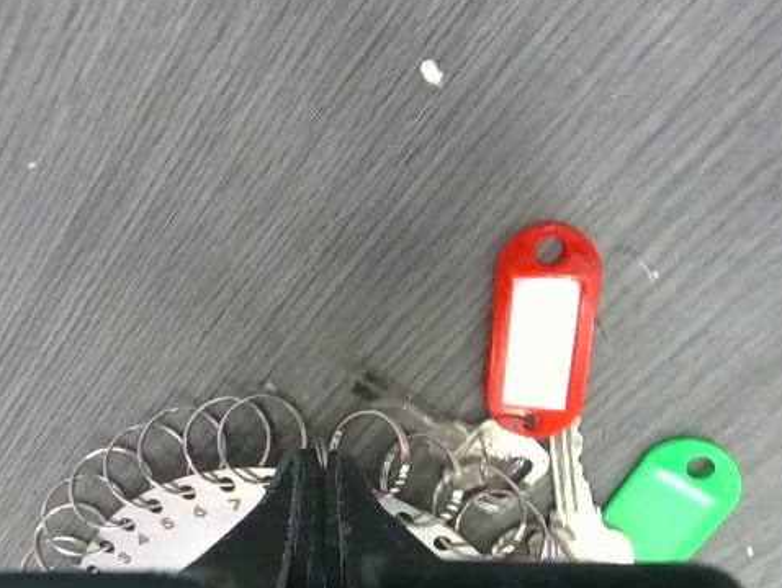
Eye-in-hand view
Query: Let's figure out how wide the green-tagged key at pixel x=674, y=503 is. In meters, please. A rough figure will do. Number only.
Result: 0.03
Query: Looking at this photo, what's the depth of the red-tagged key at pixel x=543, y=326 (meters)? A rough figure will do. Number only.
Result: 0.14
